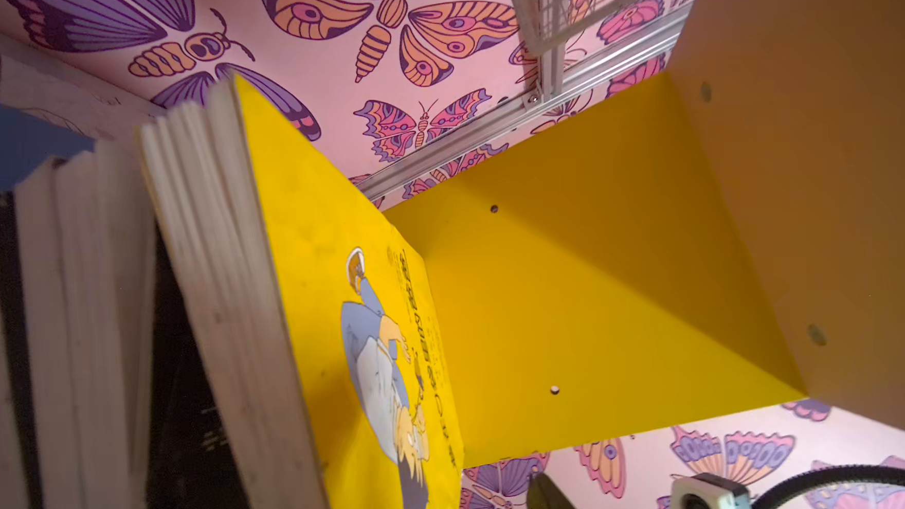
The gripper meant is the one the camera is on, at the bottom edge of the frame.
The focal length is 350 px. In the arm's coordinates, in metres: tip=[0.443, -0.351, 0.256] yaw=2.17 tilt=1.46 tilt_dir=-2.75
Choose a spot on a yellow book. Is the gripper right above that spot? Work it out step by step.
Yellow book: pixel (302, 279)
Spot straight below the gripper: (398, 501)
Error right in the image: about -0.057 m
Error up in the image: about 0.024 m
Image right, in the arm's axes = (cos(yaw), sin(yaw)) = (cos(2.17), sin(2.17)) = (-0.564, 0.826)
Image up, in the arm's axes = (-sin(yaw), cos(yaw)) = (-0.826, -0.564)
Move = error right * image right + error up * image up = -0.057 * (-0.564, 0.826) + 0.024 * (-0.826, -0.564) = (0.012, -0.061) m
New position = tip + move = (0.443, -0.351) + (0.012, -0.061) = (0.455, -0.412) m
Length of the move = sqrt(0.012^2 + (-0.061)^2) = 0.062 m
Lined up (within 0.02 m)? 0.062 >= 0.02, so no
